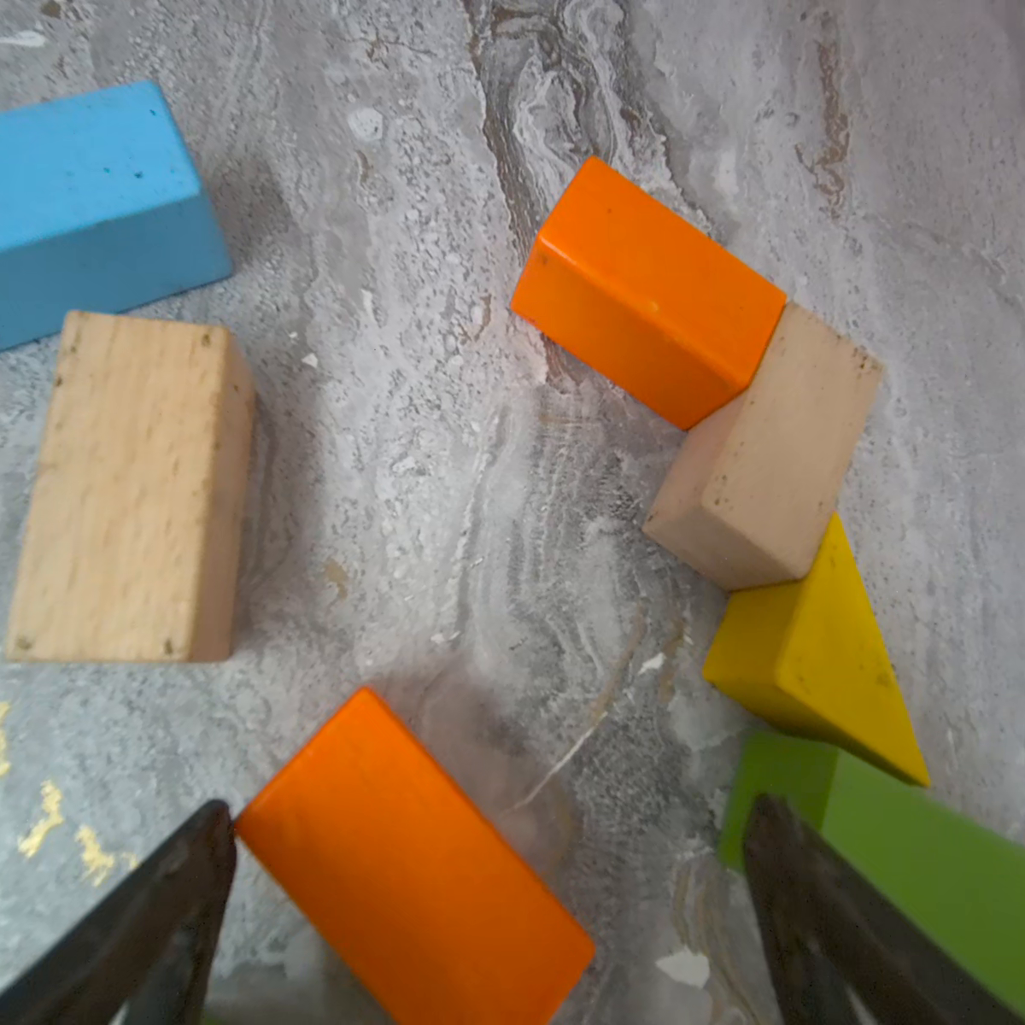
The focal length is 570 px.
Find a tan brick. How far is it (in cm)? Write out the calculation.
Pixel: (133, 488)
Opposite edges: (117, 661), (158, 319)
Apparent size = sqrt((158 - 117)^2 + (661 - 319)^2) = 344 px
True size: about 5.9 cm
Depth = focal length * true size / apparent size = 570 * 5.9 / 344 = 9.8 cm
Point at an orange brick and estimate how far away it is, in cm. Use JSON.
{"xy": [409, 869], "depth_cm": 9.6}
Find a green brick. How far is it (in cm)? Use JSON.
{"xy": [951, 869], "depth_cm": 11.6}
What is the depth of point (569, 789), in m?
0.133
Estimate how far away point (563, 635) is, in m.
0.141
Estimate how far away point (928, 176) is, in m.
0.206
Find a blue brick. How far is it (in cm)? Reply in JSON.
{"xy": [35, 207], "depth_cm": 10.9}
